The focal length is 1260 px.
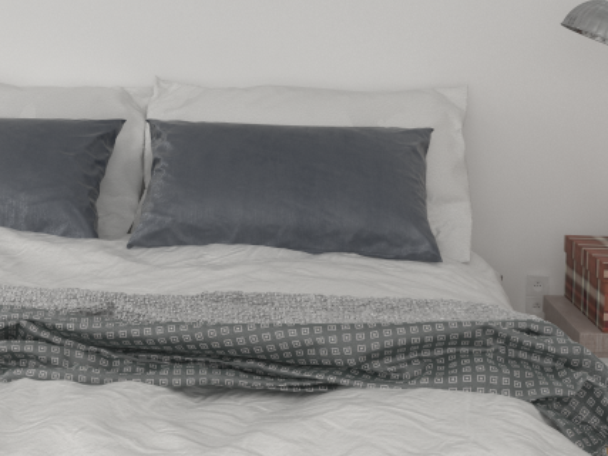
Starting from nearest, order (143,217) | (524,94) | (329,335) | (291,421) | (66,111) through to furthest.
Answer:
(291,421)
(329,335)
(143,217)
(66,111)
(524,94)

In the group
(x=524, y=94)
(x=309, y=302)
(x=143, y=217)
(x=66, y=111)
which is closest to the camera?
(x=309, y=302)

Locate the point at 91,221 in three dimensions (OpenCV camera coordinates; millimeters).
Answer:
(-560, -18, 3348)

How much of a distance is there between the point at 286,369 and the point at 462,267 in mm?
1350

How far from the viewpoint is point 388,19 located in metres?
3.94

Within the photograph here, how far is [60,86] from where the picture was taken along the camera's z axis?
3.97 m

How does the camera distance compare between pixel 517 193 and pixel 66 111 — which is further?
pixel 517 193

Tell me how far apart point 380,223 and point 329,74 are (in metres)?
0.80

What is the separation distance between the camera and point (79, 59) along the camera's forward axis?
3.96 m

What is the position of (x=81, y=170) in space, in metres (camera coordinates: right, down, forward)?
(-0.60, -0.16, 3.43)

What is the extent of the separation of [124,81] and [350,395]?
6.96 feet

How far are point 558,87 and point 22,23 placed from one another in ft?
5.60

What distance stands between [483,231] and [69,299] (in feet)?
6.14

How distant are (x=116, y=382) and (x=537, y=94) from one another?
2.24 metres

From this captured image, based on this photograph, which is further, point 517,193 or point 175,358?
point 517,193

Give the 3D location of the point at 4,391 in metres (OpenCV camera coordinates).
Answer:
(-0.49, 0.26, 2.09)

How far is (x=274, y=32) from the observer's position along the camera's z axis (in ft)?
12.9

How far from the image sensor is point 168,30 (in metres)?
3.94

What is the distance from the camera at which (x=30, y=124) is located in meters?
3.52

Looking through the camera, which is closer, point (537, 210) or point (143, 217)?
point (143, 217)

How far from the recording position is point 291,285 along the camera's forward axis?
2.78 metres

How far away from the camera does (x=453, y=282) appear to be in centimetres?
315

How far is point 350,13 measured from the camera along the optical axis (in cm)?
393
